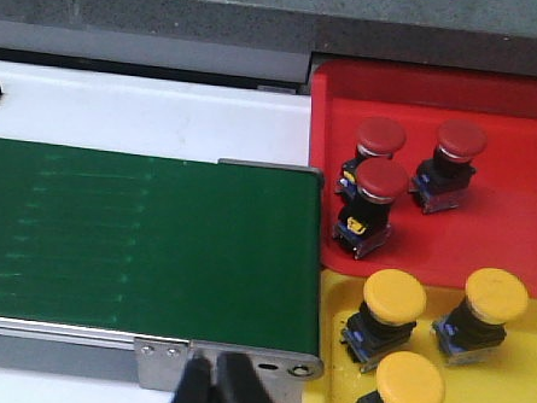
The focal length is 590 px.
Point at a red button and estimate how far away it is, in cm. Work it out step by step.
Location: (379, 134)
Endpoints: (356, 136), (404, 136)
Size in pixels = 404 - 356 = 48 px
True size ≈ 3.6 cm
Distance from the camera = focal length × true size / size in pixels = 590 × 3.6 / 48 = 44.2 cm
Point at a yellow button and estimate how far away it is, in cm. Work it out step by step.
Location: (412, 386)
Endpoints: (377, 384), (443, 384)
Size in pixels = 443 - 377 = 66 px
True size ≈ 3.6 cm
Distance from the camera = focal length × true size / size in pixels = 590 × 3.6 / 66 = 32.2 cm
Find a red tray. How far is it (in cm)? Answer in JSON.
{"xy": [529, 218], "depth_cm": 50.6}
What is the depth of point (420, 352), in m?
0.425
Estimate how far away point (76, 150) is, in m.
0.442
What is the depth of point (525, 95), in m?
0.563
